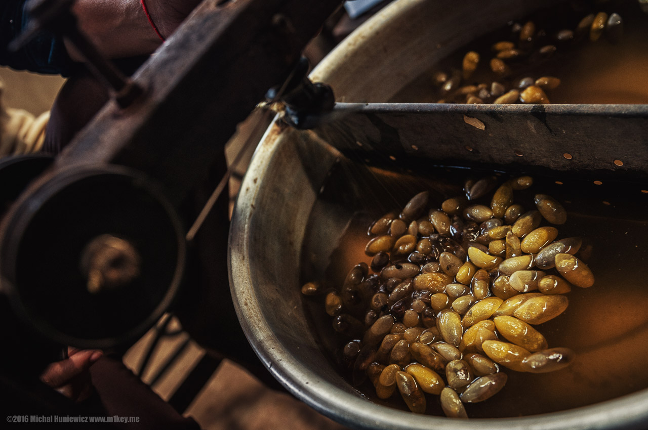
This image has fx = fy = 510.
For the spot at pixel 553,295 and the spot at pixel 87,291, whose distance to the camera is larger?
The spot at pixel 553,295
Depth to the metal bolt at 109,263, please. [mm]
266 mm
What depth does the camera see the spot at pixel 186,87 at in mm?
301 mm
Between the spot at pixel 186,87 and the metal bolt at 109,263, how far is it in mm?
112 mm
